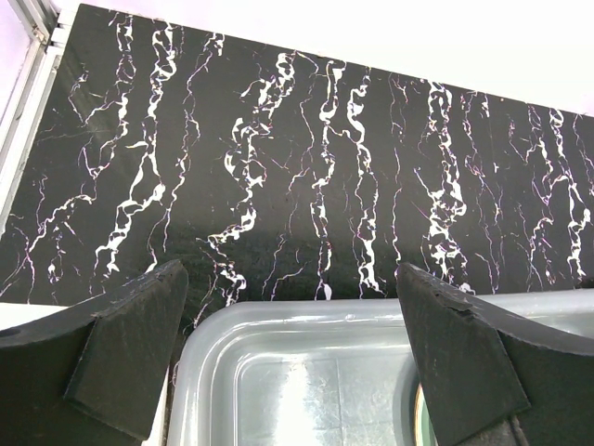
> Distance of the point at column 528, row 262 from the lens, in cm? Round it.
The point at column 528, row 262 appears at a camera distance of 49 cm.
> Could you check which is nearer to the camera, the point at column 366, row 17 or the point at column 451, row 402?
Of the point at column 451, row 402 and the point at column 366, row 17, the one nearer the lens is the point at column 451, row 402.
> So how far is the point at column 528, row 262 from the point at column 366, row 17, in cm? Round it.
The 3D distance between the point at column 528, row 262 and the point at column 366, row 17 comes to 39 cm.
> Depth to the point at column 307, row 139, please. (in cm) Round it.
The photo places the point at column 307, row 139 at a depth of 47 cm.
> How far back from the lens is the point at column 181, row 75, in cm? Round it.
The camera's distance to the point at column 181, row 75 comes out to 46 cm.
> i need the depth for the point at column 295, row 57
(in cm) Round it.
The z-distance from the camera to the point at column 295, row 57 is 51 cm.
